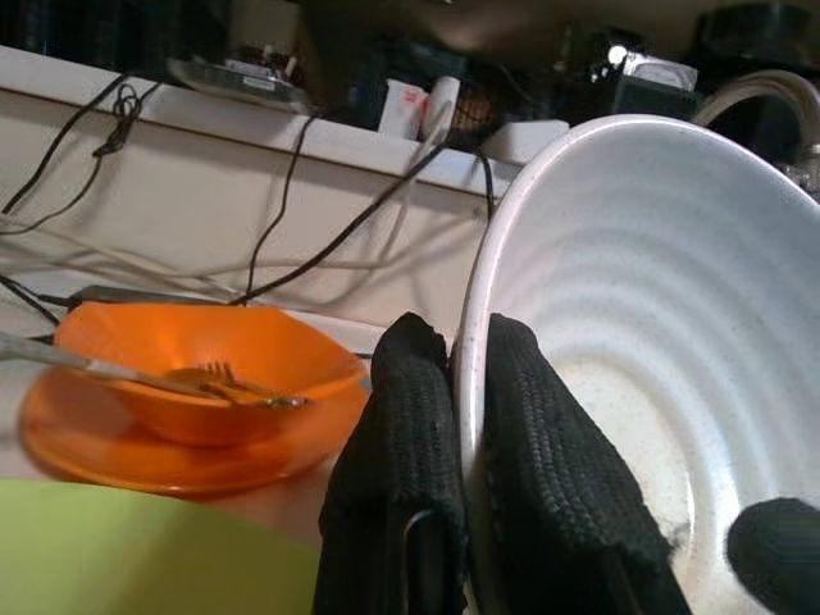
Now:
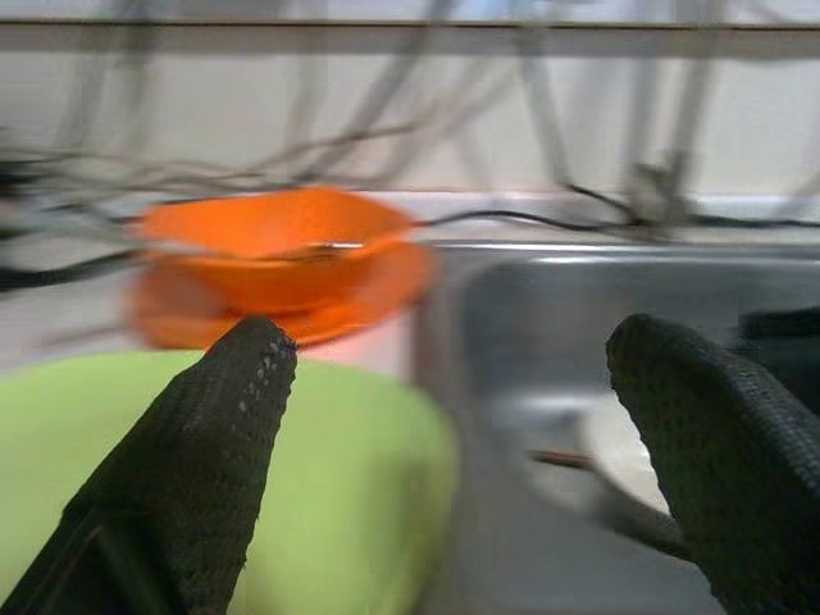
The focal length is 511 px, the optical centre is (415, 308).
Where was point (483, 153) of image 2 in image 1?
[433, 300]
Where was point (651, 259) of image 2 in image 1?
hidden
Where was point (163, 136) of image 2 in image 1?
[113, 222]
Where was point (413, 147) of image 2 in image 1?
[365, 282]
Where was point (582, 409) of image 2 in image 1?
hidden
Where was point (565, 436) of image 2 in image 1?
hidden
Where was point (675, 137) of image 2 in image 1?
hidden
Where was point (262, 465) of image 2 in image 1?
on the gripper
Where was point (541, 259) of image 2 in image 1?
hidden
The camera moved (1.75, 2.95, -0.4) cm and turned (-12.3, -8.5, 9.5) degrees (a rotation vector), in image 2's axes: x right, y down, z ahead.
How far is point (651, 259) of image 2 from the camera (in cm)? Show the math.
Same point in image 1: hidden, so can't triangulate
Depth by eye ≈ 49.9 cm
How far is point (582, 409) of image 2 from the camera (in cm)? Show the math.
Same point in image 1: hidden, so can't triangulate
Depth by eye ≈ 52.5 cm
